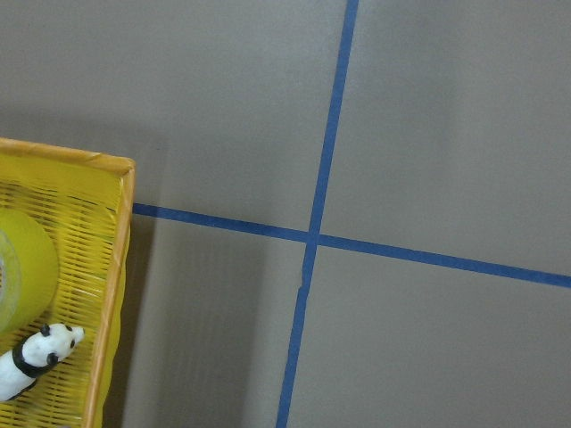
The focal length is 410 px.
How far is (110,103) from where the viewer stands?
38.8 centimetres

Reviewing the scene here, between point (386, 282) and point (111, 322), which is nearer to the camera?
point (111, 322)

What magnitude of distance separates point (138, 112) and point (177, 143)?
47 millimetres

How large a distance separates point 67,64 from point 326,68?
0.806ft

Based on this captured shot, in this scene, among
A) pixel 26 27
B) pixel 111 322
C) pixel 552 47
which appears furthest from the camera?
pixel 26 27

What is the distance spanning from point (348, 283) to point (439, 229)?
3.74 inches

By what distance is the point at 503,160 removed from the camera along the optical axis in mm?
368

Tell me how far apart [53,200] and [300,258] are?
23.2 cm

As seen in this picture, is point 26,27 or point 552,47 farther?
point 26,27

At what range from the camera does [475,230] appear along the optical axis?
36.8cm

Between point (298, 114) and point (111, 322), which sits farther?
point (298, 114)

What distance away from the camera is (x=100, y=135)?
0.387 meters

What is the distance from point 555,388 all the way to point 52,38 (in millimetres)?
564

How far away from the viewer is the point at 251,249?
37.8cm

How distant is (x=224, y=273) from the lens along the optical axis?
378 millimetres

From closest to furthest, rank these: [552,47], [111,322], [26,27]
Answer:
1. [111,322]
2. [552,47]
3. [26,27]

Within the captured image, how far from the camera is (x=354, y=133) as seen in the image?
1.232 ft

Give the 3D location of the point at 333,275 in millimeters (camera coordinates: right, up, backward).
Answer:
(42, -57, -375)

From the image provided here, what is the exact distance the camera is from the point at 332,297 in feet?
1.229

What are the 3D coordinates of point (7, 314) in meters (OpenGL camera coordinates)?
(-0.226, -0.083, -0.333)

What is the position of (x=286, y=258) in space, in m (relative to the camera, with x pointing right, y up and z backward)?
(0.000, -0.042, -0.377)

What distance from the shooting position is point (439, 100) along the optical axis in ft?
1.219

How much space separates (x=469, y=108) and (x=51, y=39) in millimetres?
396
